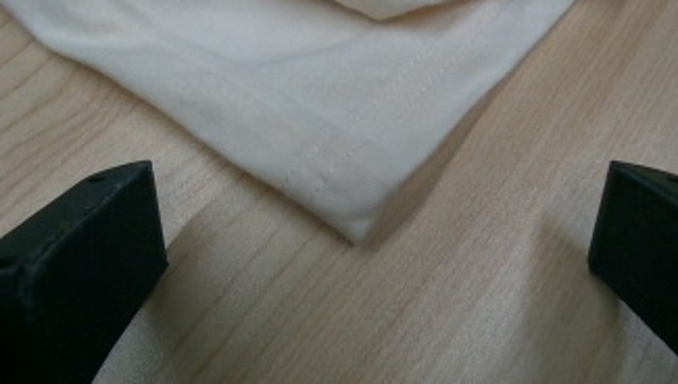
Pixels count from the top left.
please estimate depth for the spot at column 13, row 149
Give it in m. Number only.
0.107
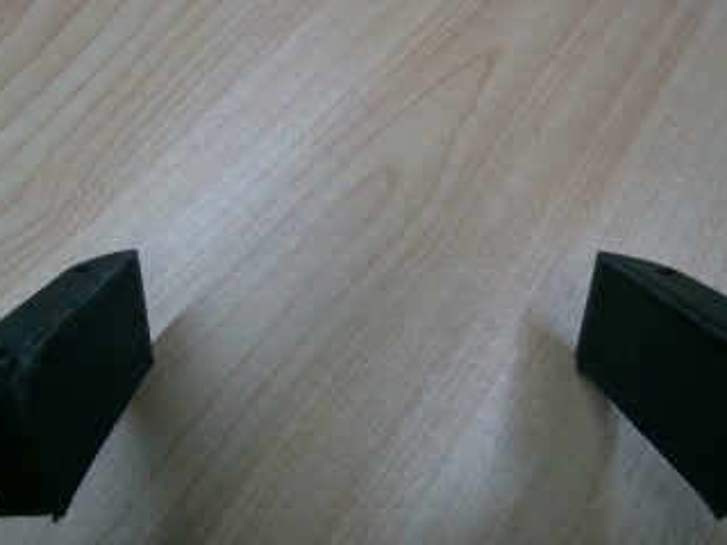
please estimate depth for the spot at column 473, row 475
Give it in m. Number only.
0.091
